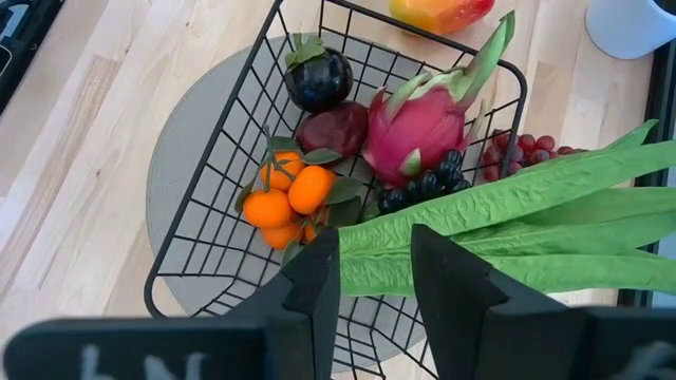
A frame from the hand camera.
Q: Because of the deep red fruit at pixel <526, 140>, which side of the frame is the risky lane, left or right?
A: right
Q: For a loop over y counting up from 0 in top-left-origin pixel coordinates, which is reached first, the deep red fruit at pixel <526, 140> or the dark round fruit at pixel <318, 80>?
A: the dark round fruit
Q: Moving leftward in the image from the deep red fruit at pixel <526, 140>, is the gripper heading toward or away from the dark round fruit at pixel <318, 80>?
A: toward
